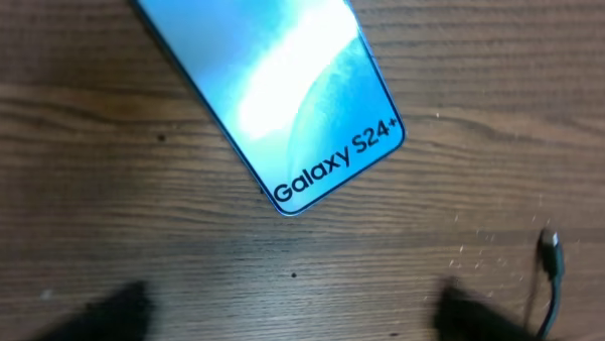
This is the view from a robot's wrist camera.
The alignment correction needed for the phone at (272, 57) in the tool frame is 1 centimeter to the left and 6 centimeters up.
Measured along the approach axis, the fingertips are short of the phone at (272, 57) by 8 centimeters.
